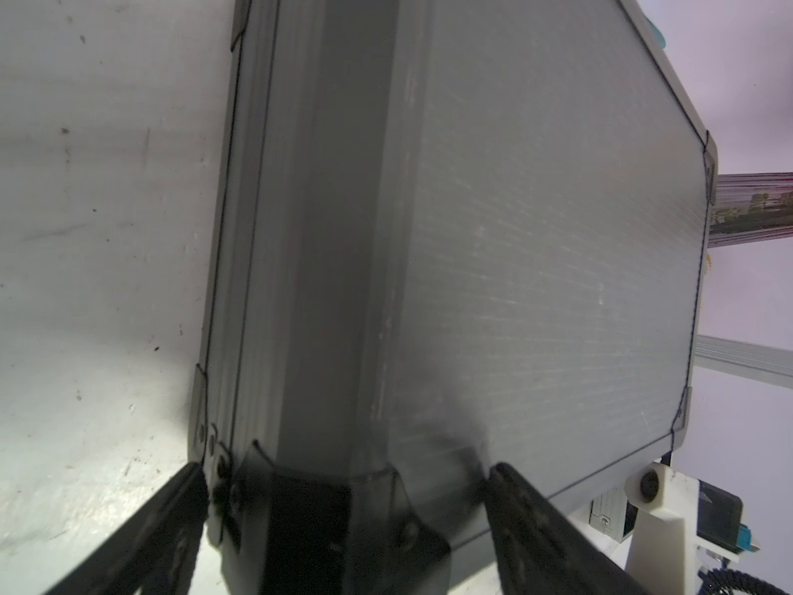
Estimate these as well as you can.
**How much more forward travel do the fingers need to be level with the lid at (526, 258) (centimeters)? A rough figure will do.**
3 centimeters.

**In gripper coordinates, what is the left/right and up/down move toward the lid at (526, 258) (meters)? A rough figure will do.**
Right 0.05 meters, then up 0.05 meters.

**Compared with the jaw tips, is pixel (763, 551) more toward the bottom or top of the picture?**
Bottom.

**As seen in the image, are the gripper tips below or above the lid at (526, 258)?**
Below.

